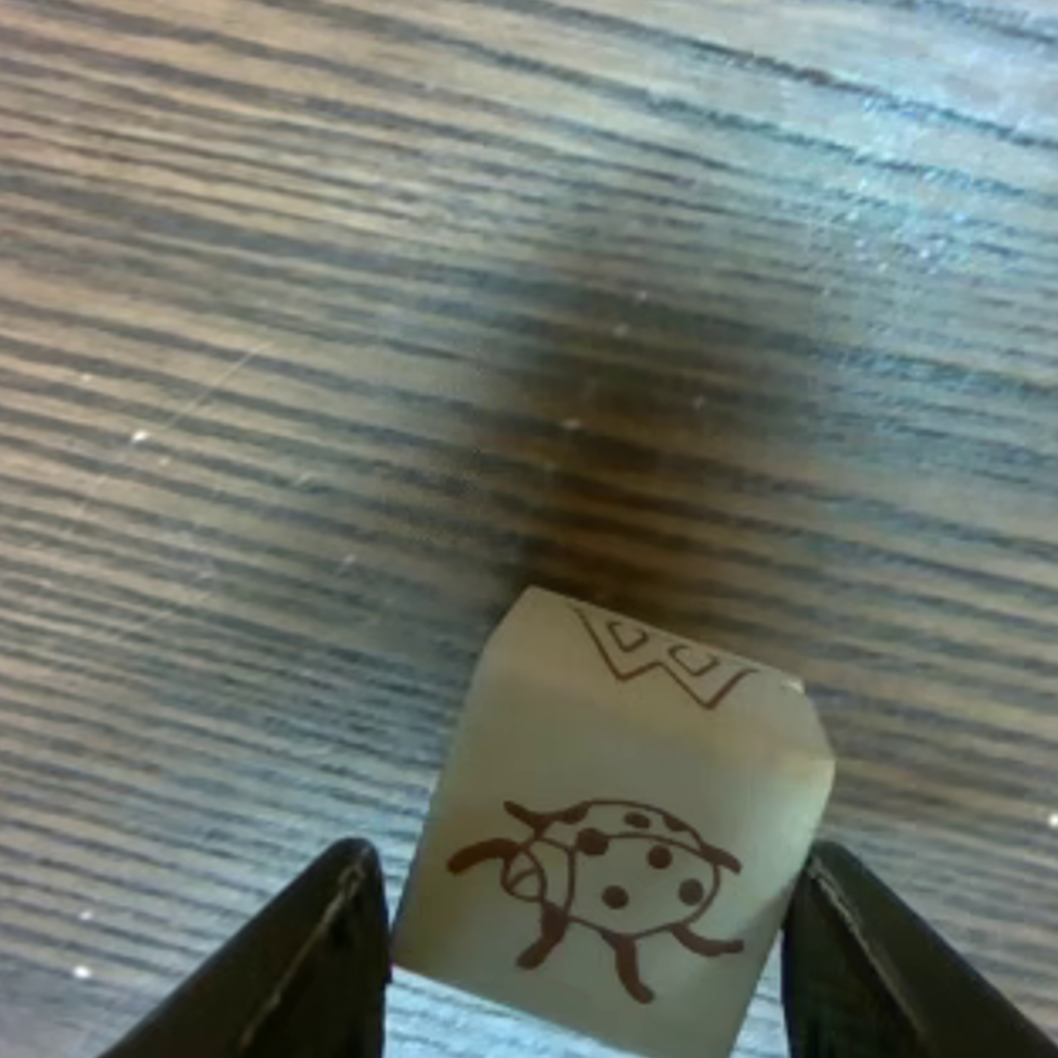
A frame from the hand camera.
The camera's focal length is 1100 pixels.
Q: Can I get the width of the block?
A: 1.2 inches
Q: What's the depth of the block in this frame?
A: 3.5 inches
